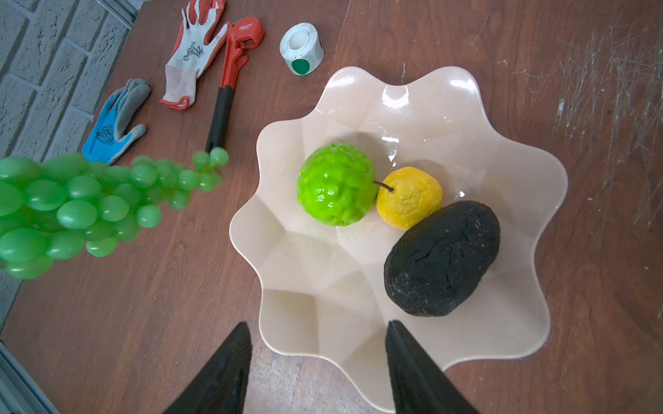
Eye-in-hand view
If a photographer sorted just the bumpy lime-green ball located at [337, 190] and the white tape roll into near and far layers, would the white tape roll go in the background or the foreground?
the background
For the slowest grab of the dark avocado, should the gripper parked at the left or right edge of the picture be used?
left
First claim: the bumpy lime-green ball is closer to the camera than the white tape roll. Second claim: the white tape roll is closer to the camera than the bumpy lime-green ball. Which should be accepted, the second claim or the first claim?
the first claim
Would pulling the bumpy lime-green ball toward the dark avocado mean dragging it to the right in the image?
yes
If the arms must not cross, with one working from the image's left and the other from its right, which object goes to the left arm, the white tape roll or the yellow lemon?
the white tape roll
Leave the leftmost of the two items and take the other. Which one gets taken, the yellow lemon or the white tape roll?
the yellow lemon
